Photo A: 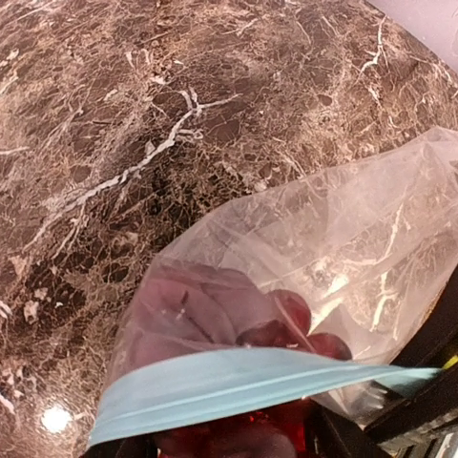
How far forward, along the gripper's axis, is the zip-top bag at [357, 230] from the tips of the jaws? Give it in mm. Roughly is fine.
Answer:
187 mm.
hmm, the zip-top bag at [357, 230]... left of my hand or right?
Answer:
Right.
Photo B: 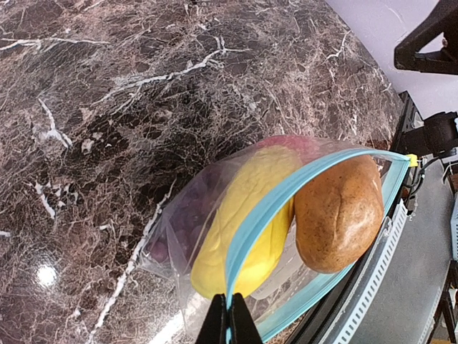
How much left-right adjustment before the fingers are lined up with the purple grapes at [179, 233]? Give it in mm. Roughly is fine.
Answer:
Left 47 mm.
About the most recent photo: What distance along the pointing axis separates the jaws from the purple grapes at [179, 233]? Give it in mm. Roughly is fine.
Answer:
132 mm.
